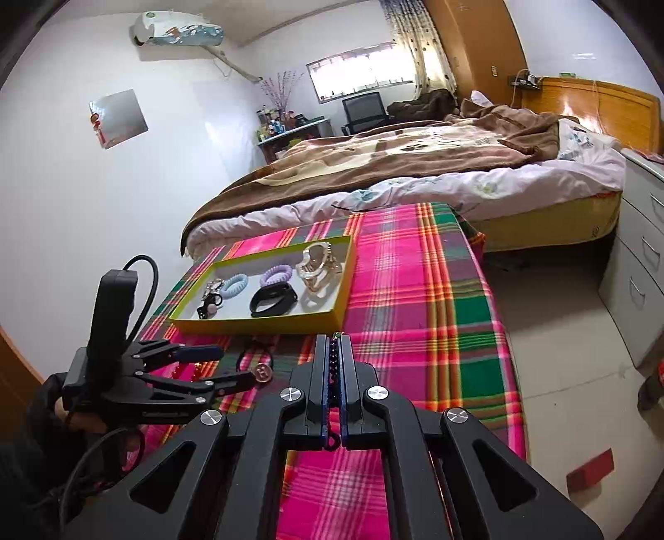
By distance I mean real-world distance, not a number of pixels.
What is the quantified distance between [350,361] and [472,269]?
244 millimetres

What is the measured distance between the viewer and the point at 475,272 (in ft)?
0.877

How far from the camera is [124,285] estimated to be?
0.420ft

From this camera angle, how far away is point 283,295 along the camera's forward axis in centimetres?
34.8

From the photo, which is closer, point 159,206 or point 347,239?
point 347,239

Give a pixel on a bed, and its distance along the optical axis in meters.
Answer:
(415, 166), 0.802 meters

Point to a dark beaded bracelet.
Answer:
(333, 357)

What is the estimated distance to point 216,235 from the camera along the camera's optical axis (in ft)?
2.940

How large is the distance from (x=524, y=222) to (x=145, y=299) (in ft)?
6.143

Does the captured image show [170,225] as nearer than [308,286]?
No

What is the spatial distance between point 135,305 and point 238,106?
219.8cm

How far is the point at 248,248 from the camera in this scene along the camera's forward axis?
21.11 inches

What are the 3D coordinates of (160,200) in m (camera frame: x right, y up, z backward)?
(-1.148, 0.531, -1.395)

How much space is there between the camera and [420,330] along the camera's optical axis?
235mm

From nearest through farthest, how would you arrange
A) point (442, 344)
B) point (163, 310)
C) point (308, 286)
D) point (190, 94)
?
point (442, 344), point (308, 286), point (163, 310), point (190, 94)

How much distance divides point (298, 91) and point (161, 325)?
2991 mm

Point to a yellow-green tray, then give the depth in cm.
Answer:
[344, 291], 29.0 cm

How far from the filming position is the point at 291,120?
2490mm

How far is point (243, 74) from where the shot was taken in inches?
84.64

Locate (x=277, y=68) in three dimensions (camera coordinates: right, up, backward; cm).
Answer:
(-61.5, 247.6, -221.0)
